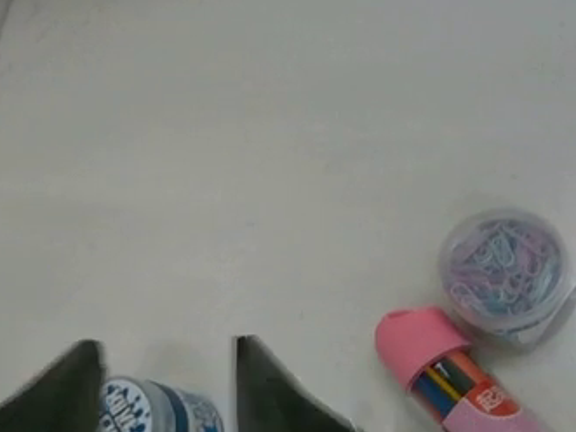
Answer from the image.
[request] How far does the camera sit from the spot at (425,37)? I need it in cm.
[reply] 46.8cm.
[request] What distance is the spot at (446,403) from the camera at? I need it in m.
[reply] 0.332m.
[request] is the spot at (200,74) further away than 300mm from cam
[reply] Yes.
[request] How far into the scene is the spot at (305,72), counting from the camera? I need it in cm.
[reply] 50.7cm.
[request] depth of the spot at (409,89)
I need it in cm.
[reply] 45.8cm.
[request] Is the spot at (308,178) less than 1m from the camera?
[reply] Yes.
